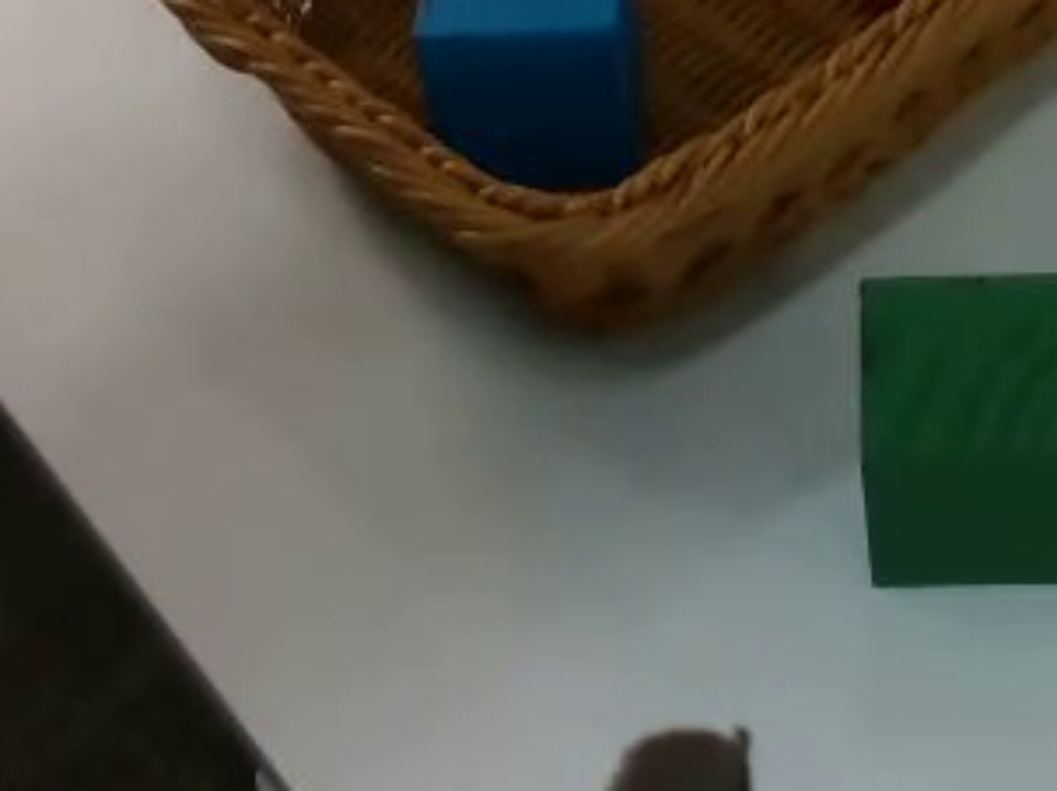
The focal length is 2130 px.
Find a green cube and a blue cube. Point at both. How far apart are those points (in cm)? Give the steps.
Green cube: pixel (971, 362), depth ~ 45.0 cm
Blue cube: pixel (530, 29), depth ~ 50.9 cm
Difference across the image ~ 12.8 cm
Depth difference = 50.9 - 45.0 = 5.9 cm
Straight-line distance = sqrt(difference across the image**2 + depth difference**2) = sqrt(12.8**2 + 5.9**2) = 14.1 cm
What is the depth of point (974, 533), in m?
0.456
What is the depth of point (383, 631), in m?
0.469
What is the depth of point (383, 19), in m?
0.596
